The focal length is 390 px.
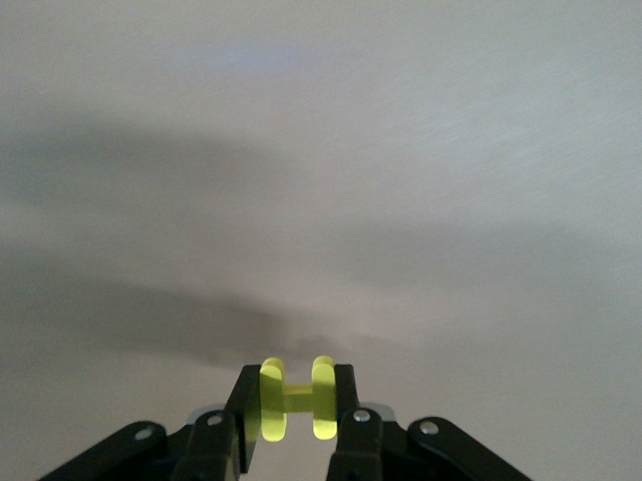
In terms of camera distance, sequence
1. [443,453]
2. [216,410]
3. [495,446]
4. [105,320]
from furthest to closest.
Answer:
1. [495,446]
2. [105,320]
3. [216,410]
4. [443,453]

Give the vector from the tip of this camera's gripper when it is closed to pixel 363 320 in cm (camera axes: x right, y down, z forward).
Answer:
(3.2, -1.9, 4.1)

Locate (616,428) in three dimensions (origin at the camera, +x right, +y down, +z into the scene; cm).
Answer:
(17.4, 11.1, 22.8)

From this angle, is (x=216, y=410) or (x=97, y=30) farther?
(x=97, y=30)

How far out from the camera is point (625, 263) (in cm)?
20.2

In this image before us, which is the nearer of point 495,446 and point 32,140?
point 32,140

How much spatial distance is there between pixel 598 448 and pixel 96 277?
0.986 ft

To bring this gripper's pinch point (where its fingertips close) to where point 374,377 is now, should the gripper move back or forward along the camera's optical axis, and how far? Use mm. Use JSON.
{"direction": "forward", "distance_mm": 49}

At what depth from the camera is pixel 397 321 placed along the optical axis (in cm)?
20.5

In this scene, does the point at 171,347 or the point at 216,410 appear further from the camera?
the point at 171,347

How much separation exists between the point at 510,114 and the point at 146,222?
7.10 inches

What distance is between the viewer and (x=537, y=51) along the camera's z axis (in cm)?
17.5

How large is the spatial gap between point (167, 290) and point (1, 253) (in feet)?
0.27

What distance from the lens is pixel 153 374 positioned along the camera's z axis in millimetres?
208

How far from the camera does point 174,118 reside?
176 mm

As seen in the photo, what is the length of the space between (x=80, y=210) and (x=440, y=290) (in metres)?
0.18

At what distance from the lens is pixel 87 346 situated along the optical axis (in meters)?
0.20

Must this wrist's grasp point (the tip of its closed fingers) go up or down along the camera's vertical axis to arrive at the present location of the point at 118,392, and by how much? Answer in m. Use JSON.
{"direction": "down", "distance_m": 0.022}

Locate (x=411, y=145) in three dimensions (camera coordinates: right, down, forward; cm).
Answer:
(4.2, -4.5, 18.3)

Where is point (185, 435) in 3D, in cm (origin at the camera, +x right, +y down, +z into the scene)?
(-4.1, 5.8, 11.5)

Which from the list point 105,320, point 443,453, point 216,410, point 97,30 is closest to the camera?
point 443,453

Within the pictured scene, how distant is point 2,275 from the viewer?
191 mm

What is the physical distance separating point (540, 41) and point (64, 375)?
28.8cm

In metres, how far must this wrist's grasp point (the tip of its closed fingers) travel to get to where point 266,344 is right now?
0.05

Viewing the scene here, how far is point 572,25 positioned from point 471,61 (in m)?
0.05

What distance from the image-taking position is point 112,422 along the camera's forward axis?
21.4 centimetres

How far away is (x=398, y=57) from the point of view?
0.567 feet
